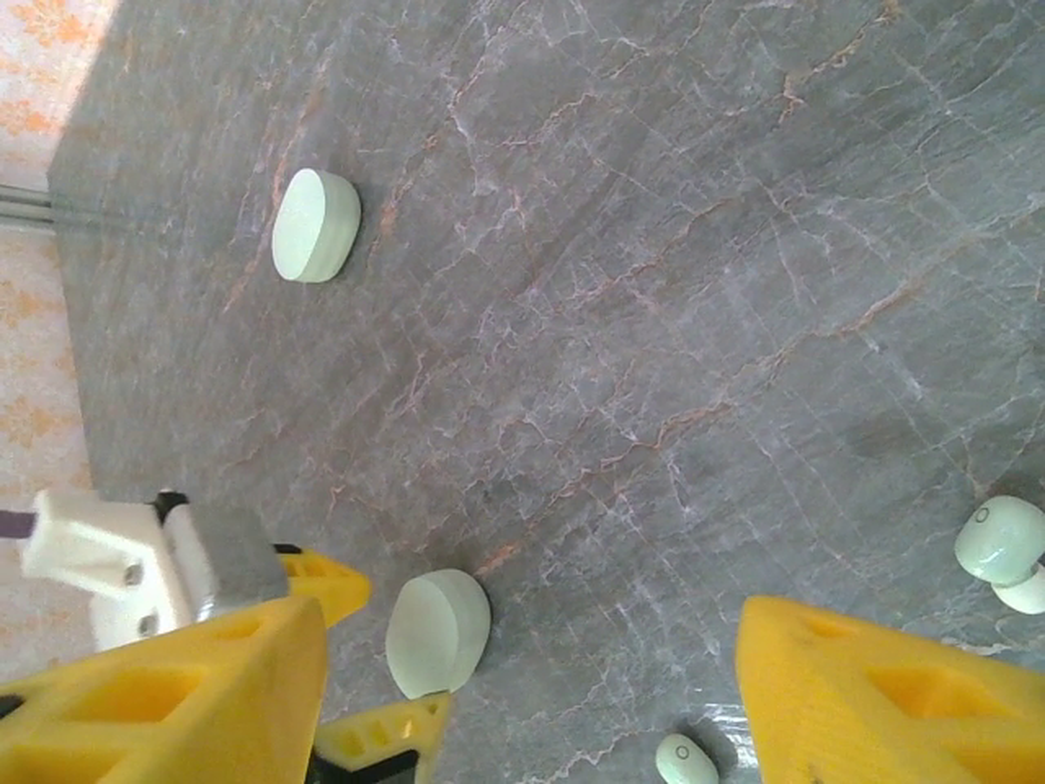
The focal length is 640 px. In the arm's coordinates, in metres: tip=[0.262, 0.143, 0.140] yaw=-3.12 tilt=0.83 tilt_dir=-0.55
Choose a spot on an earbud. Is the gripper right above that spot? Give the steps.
Earbud: pixel (686, 758)
Where the gripper would land: (822, 494)
Offset right in the picture ≈ -0.038 m
Offset up in the picture ≈ -0.092 m
Picture right, in the arm's axes = (cos(yaw), sin(yaw)) = (cos(-3.12), sin(-3.12)) = (-1.000, -0.022)
Picture up, in the arm's axes = (-sin(yaw), cos(yaw)) = (0.022, -1.000)
Move = offset right × picture right + offset up × picture up = -0.038 × (-1.000, -0.022) + (-0.092) × (0.022, -1.000) = (0.036, 0.093) m
New position = tip + move = (0.262, 0.143) + (0.036, 0.093) = (0.298, 0.236) m
Distance to move = √(0.036² + 0.093²) = 0.100 m
Lined up (within 0.02 m)? 0.100 ≥ 0.02, so no
